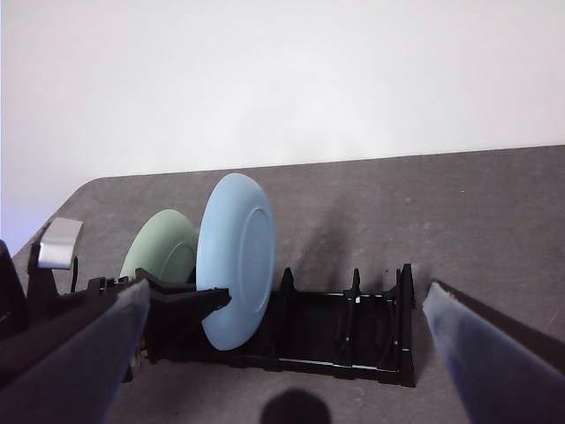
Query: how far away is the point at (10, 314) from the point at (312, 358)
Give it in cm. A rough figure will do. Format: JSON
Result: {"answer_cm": 33}
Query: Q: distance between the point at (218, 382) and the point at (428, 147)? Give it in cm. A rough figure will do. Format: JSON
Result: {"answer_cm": 57}
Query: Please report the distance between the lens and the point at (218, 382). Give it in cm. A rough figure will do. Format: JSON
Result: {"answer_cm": 53}
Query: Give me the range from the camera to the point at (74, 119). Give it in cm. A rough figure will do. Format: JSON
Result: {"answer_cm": 94}
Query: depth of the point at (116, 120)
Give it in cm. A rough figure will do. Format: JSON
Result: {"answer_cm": 92}
